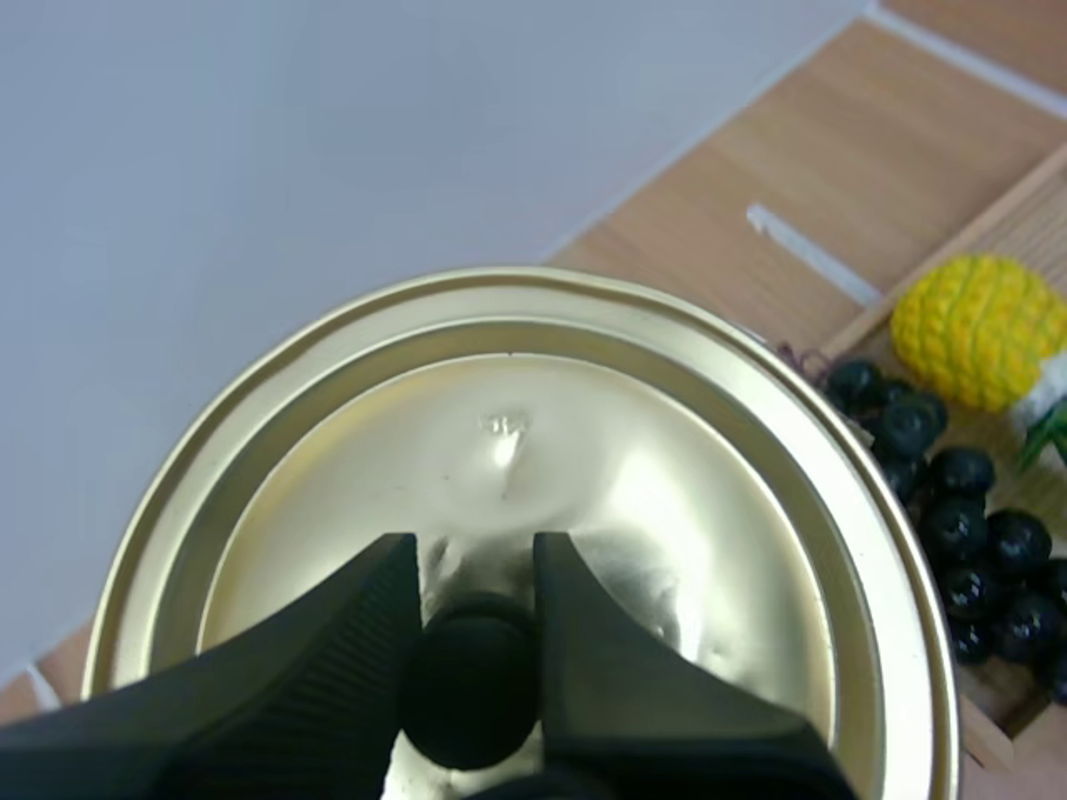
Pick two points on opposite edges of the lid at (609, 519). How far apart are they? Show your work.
Actual size ≈ 15.5 cm
Edges: (168, 460), (920, 561)
Apparent size = sqrt((920 - 168)^2 + (561 - 460)^2) = 759 px
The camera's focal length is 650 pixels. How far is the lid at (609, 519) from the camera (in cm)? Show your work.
Distance from the camera = focal length * actual size / apparent size = 650 * 15.5 / 759 = 13.3 cm
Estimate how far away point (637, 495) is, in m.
0.139
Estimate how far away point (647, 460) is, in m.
0.140
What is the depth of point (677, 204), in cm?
37.8
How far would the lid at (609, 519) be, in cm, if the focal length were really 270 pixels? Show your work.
Distance from the camera = focal length * actual size / apparent size = 270 * 15.5 / 759 = 5.5 cm
